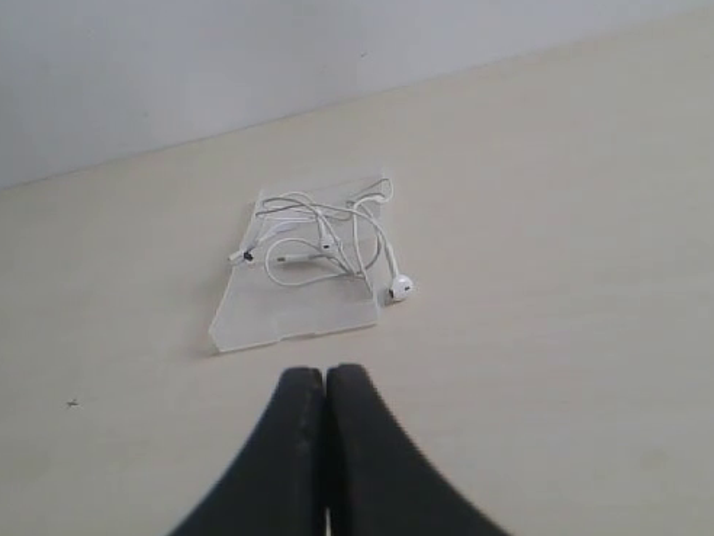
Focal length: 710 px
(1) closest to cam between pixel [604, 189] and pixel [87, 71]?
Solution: Pixel [604, 189]
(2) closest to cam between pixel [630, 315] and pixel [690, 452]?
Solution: Pixel [690, 452]
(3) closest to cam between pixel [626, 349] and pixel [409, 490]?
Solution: Pixel [409, 490]
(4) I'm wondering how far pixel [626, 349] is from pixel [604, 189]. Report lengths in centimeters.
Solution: 14.3 centimeters
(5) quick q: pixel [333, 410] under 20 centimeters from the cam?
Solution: Yes
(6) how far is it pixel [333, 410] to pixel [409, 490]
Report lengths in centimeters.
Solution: 2.2 centimeters
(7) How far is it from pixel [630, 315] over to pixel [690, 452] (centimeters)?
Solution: 8.5 centimeters
